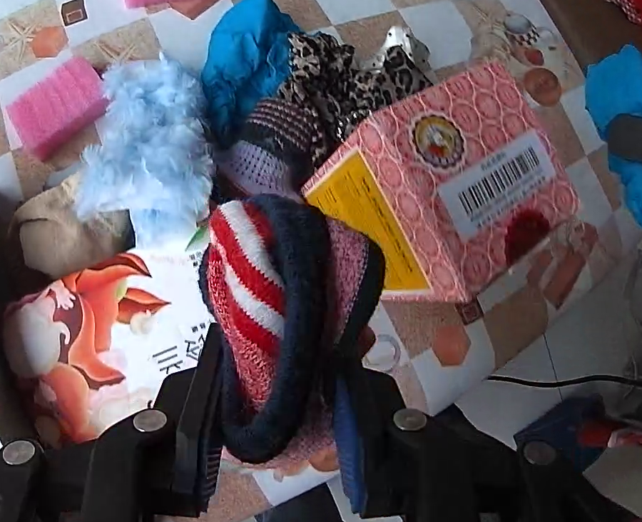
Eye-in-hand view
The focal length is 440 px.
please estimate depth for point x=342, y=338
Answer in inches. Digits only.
4
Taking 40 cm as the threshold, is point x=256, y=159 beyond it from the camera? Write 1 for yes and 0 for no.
0
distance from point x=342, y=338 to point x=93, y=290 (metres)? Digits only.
0.15
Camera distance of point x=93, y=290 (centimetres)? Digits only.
20
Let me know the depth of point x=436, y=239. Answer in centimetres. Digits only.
15
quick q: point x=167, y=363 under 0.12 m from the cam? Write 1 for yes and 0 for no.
0
